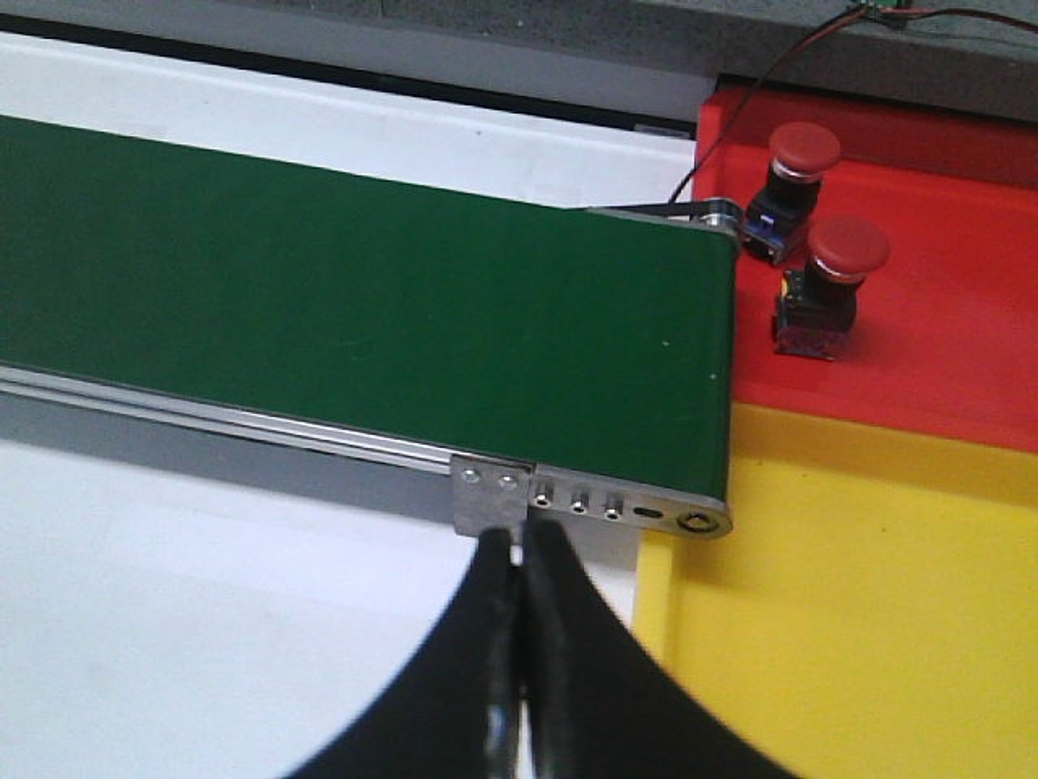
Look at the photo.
Q1. What width must the gripper clear to close on the red button at (805, 146) in mm?
A1. 35 mm

Q2. which one closer to camera, the red button at (805, 146) or the yellow tray at (855, 628)?
A2. It's the yellow tray.

Q3. Can you tell how far the red tray at (938, 361) is from the camera in mm?
A3. Close to 444 mm.

